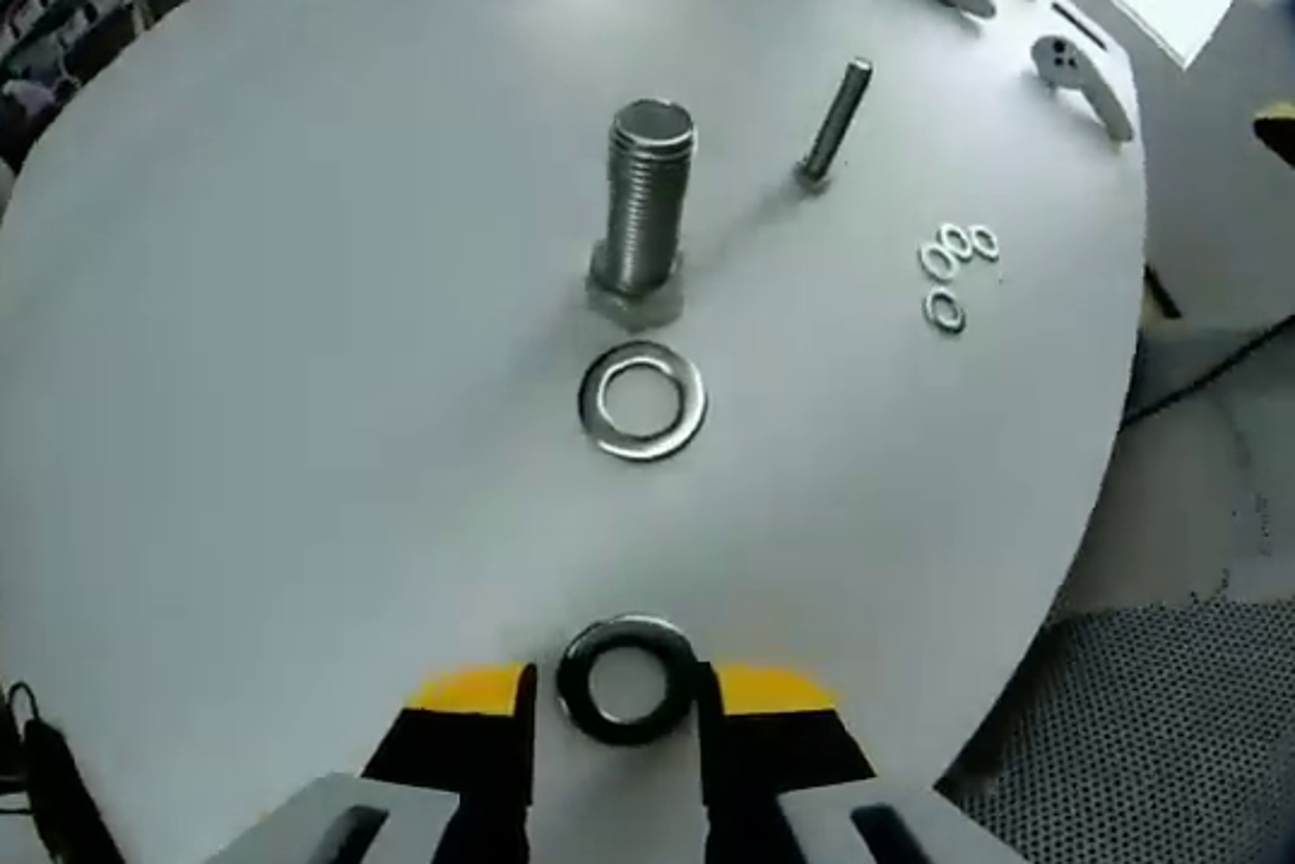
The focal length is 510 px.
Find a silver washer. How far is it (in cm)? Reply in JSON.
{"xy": [641, 448], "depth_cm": 14.2}
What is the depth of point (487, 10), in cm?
22.1
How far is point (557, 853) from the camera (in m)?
0.110
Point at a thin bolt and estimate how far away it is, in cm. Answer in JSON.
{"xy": [812, 167], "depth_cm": 16.6}
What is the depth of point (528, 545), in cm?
13.5
